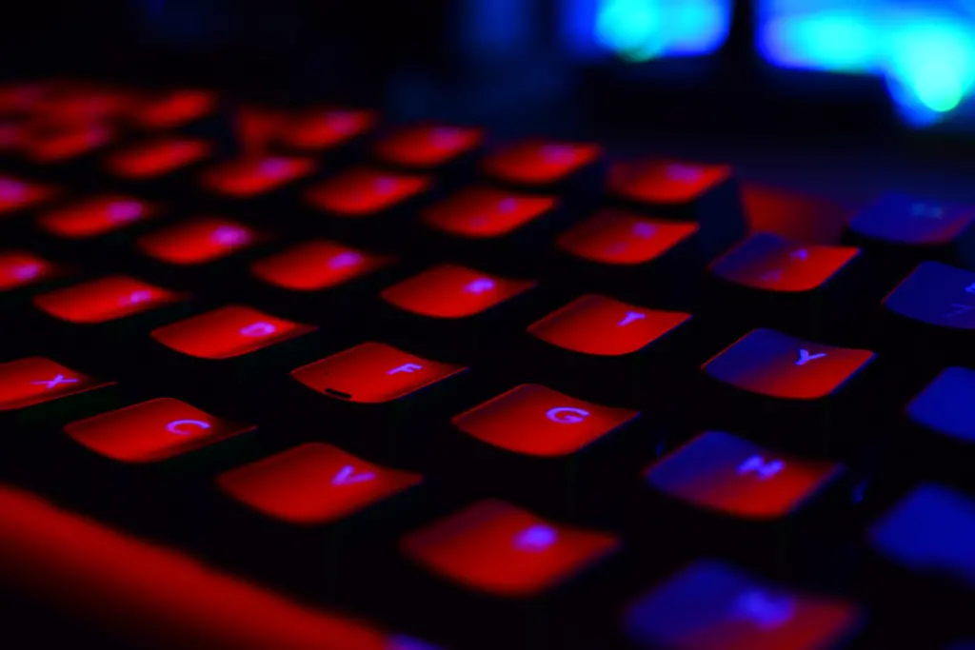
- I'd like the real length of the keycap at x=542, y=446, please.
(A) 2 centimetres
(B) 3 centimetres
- (A)
